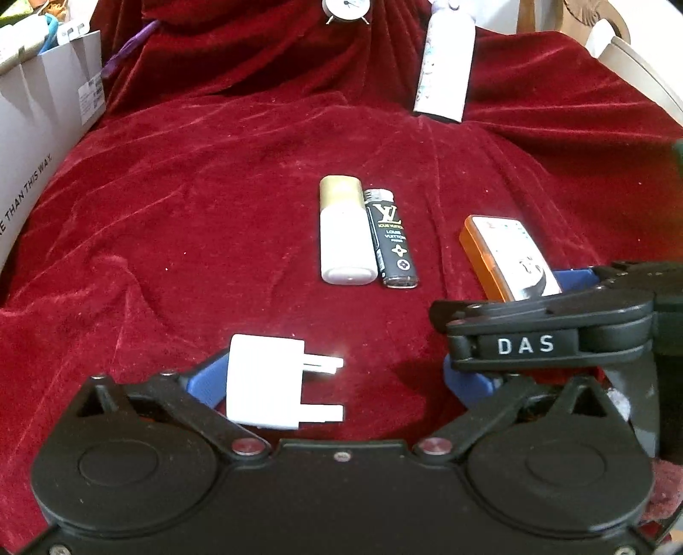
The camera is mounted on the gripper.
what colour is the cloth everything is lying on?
the cloth is deep red.
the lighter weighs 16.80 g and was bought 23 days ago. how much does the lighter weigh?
the lighter weighs 16.80 g.
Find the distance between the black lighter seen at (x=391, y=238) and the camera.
8 inches
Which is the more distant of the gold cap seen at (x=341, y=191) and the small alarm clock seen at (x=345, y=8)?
the small alarm clock
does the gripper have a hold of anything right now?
it doesn't look like it's gripping anything, the jaws are open with a white plug next to the left one.
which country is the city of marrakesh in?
marrakesh is in morocco.
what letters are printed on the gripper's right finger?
the letters das
